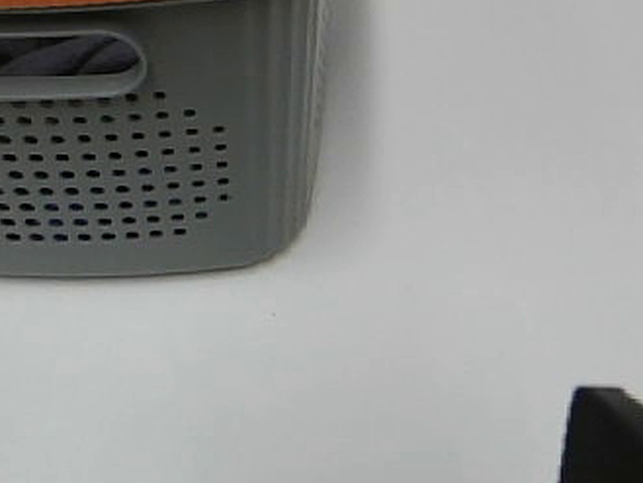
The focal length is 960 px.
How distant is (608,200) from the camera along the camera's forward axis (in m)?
0.479

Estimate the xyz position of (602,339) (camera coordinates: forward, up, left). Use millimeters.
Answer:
(428, -42, -121)

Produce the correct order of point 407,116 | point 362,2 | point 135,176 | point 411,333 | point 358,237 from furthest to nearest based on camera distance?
point 362,2, point 407,116, point 358,237, point 411,333, point 135,176

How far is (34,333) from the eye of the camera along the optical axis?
42.4 cm

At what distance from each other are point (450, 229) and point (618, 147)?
0.105 m

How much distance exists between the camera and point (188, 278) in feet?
1.455

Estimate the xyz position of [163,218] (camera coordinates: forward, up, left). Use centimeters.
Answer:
(40.1, 1.0, 6.6)

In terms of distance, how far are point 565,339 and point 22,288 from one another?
24.4 centimetres

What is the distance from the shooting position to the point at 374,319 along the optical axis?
43.2cm

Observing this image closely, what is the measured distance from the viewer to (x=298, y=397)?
406 mm

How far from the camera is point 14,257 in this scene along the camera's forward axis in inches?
16.63

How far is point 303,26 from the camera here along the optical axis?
0.344 metres

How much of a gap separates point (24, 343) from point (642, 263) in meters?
0.282

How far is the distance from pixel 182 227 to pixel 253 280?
0.050m

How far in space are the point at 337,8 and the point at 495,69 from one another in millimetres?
103

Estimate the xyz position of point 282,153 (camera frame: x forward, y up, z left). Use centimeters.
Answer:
(38.9, 3.6, 1.6)

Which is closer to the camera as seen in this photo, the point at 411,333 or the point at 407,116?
the point at 411,333

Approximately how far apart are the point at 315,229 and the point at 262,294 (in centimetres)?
4.6

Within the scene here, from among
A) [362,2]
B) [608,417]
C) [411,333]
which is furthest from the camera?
[362,2]

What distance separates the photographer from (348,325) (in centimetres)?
42.9

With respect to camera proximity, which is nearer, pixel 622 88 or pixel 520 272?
pixel 520 272

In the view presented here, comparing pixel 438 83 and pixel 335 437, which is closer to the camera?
pixel 335 437

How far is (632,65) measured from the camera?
54.3cm
